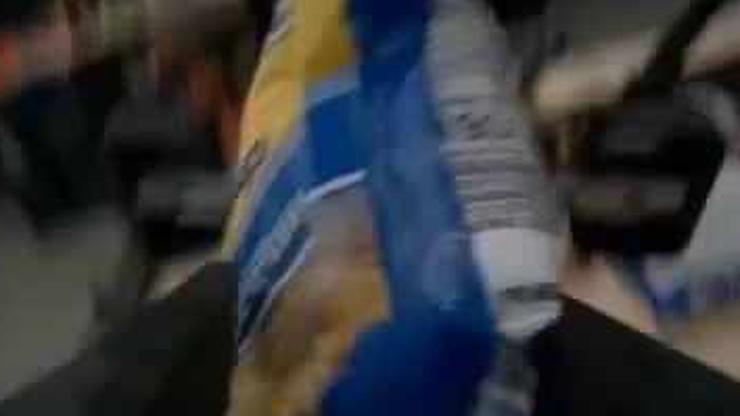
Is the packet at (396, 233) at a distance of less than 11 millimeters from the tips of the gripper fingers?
No.
